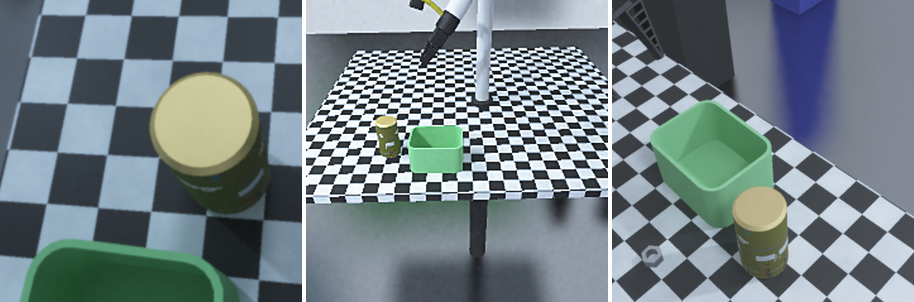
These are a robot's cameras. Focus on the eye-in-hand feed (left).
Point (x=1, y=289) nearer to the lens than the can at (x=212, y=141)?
No

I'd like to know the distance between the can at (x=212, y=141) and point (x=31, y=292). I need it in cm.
14.7 cm or so.

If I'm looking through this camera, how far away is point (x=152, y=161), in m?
About 0.455 m from the camera.

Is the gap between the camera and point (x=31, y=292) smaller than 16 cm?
No

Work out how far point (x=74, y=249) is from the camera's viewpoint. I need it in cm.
It's roughly 36.5 cm from the lens.

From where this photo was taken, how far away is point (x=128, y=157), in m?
0.462 m.

